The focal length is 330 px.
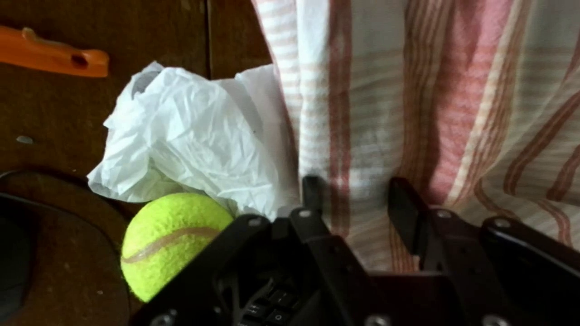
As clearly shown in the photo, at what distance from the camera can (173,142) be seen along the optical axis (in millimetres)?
159

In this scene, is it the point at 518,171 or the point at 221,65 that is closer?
the point at 221,65

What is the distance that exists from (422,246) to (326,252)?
5.5 centimetres

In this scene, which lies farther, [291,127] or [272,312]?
[272,312]

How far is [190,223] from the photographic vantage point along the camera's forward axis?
0.553 ft

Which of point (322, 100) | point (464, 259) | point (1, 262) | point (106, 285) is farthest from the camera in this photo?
point (106, 285)

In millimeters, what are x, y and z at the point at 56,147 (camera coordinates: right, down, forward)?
(-133, -10, 189)

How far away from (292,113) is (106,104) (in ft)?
0.339

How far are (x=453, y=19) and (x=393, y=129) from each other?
0.164ft

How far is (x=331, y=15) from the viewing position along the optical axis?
122 millimetres

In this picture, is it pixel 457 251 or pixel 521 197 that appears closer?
pixel 457 251

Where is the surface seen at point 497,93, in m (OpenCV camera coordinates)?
(0.085, -0.029, 0.137)

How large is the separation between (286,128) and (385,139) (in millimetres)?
50

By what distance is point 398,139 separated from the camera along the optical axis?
0.507 feet

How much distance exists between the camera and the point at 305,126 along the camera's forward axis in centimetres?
14.7

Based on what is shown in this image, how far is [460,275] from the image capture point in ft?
0.284

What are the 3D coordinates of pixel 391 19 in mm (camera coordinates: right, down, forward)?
(40, -58, 133)

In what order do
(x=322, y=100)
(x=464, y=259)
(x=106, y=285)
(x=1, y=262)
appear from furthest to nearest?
(x=106, y=285) → (x=1, y=262) → (x=322, y=100) → (x=464, y=259)

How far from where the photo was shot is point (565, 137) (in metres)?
0.186

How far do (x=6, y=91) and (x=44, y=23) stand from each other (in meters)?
0.043

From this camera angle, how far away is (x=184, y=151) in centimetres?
16.0

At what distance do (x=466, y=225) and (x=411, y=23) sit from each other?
0.084 m

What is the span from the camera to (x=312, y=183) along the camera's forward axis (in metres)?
0.154
